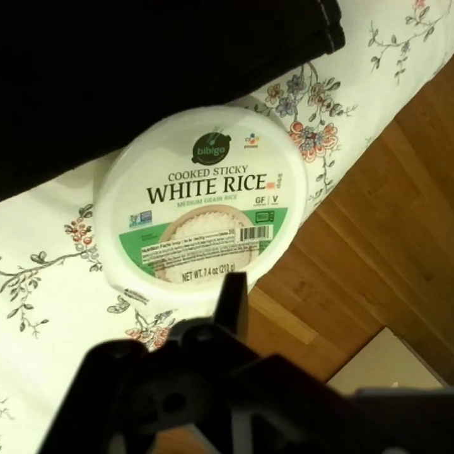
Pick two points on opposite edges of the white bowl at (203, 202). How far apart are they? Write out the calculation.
True size: about 13.4 cm
Edge pixels: (96, 236), (306, 172)
Size in the image = sqrt((306 - 96)^2 + (236 - 172)^2) = 220 px
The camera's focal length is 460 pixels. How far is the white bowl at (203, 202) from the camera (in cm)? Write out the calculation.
Depth = focal length * true size / size in the image = 460 * 13.4 / 220 = 28.0 cm
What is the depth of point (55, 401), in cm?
32.5
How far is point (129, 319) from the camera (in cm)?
32.2
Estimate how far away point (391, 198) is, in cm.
137.9
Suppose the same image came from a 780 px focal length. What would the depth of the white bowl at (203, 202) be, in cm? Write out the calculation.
Depth = focal length * true size / size in the image = 780 * 13.4 / 220 = 47.5 cm
